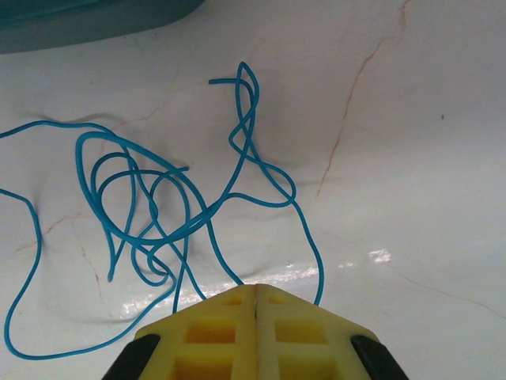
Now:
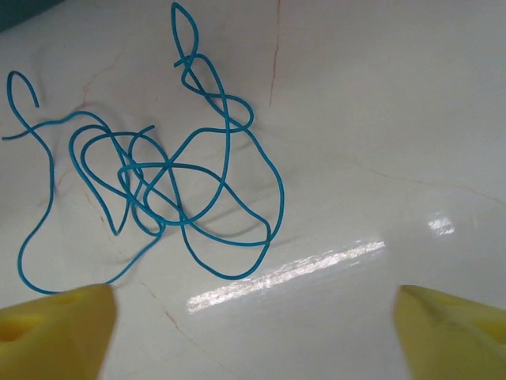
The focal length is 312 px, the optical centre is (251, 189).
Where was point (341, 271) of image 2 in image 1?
hidden
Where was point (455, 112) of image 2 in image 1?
[489, 237]
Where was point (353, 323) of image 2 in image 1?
out of view
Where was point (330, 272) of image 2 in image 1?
hidden
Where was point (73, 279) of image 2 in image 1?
[44, 336]
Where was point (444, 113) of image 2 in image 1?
[479, 236]
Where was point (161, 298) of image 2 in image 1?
hidden
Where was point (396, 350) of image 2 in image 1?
out of view
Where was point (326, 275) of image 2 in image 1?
hidden
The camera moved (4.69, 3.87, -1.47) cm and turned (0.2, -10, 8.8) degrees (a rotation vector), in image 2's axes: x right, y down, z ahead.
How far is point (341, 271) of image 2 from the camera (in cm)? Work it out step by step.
In image 1: hidden, so can't triangulate
Estimated depth ≈ 16.8 cm
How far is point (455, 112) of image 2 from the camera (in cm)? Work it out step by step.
In image 1: (489, 237)
Lens distortion: small
Corrected for the turn = (489, 237) rotated by (-0.2, 10, -8.8) degrees = (595, 198)
Disparity in x = 595 - 455 = 140 px
Pixels from centre = 595 - 251 = 344 px
Depth = (focal length · move right - pixels from centre · move ahead) / disparity = (312 · 4.69 - 344 · (-1.47)) / 140 = (1463.28 - (-505.68)) / 140 = 1968.96 / 140 = 14.1 cm
